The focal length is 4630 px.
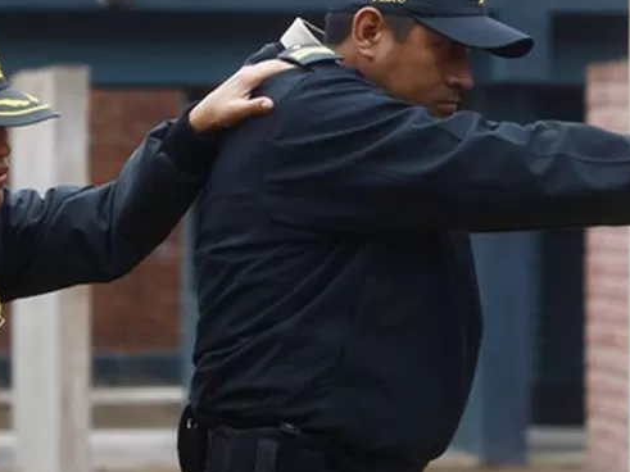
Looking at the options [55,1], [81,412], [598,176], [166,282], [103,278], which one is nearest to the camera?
[598,176]

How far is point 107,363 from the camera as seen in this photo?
41840 mm

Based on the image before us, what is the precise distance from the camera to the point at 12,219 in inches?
386

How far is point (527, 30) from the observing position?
2979 cm

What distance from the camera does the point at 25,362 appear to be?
2595 cm

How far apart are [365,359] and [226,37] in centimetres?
2144

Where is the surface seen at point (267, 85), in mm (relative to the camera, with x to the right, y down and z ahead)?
(-89, -283, 8682)

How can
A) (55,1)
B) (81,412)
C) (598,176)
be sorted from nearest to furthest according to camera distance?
(598,176) → (81,412) → (55,1)

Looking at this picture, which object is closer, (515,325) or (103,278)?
(103,278)

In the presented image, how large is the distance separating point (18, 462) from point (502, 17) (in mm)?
4411

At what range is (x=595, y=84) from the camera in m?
28.9

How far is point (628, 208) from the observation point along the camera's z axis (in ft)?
26.7

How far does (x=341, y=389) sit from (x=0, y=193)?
3.28ft

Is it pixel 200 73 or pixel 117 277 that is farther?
pixel 200 73

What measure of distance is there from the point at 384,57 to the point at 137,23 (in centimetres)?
2114

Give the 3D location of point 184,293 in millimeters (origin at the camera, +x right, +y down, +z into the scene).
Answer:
(-1042, 455, 36843)

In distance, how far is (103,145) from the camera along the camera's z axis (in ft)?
132

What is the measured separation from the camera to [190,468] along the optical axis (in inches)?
357

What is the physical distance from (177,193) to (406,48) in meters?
0.94

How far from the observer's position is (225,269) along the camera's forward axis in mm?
8672

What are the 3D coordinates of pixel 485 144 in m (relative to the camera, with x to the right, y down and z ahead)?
(0.30, -0.16, 8.15)

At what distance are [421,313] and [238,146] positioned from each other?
20.6 inches
